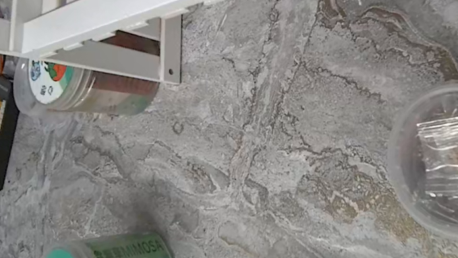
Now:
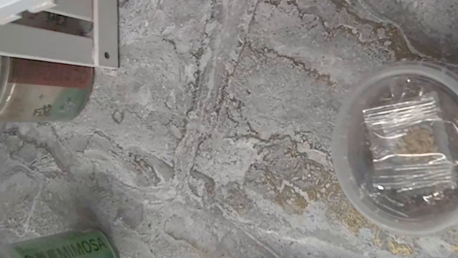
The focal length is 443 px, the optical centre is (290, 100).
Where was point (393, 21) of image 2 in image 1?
[442, 45]
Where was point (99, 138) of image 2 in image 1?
[160, 148]
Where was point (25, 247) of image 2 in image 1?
[93, 244]
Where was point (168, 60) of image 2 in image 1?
[227, 77]
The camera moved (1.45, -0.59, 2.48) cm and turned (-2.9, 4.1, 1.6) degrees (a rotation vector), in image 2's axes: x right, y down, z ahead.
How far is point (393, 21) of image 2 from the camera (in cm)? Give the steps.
Match in image 1: (442, 45)
Lens distortion: small, but non-square pixels can throw off triangulation
Depth ≈ 26.1 cm
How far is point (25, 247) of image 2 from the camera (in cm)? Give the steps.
Match in image 1: (93, 244)
Lens distortion: small, but non-square pixels can throw off triangulation
Depth ≈ 33.0 cm
